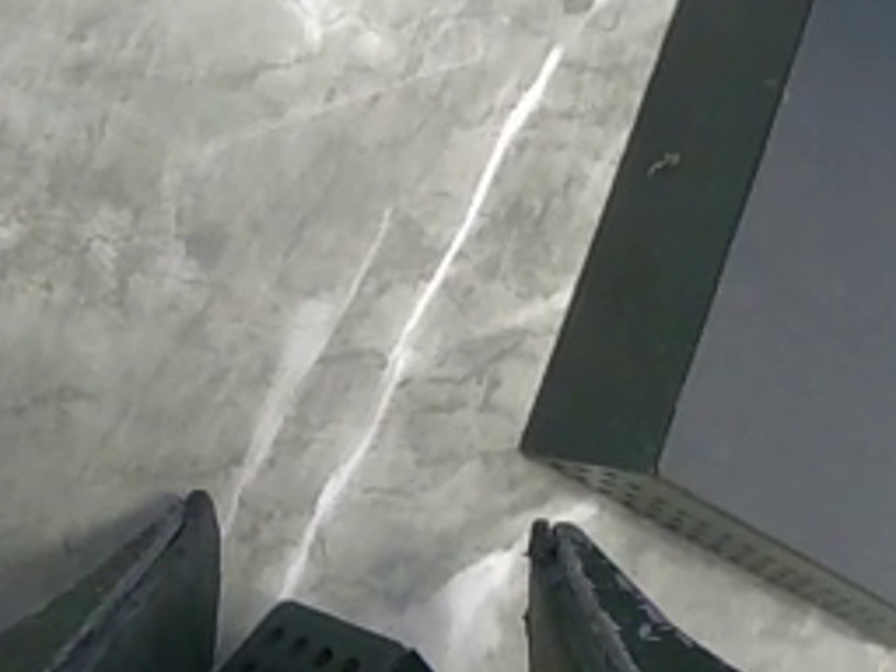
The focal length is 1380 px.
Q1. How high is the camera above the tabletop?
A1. 13.8 centimetres

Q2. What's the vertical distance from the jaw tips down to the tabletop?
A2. 1.6 centimetres

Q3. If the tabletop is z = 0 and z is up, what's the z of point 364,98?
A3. 0.0 centimetres

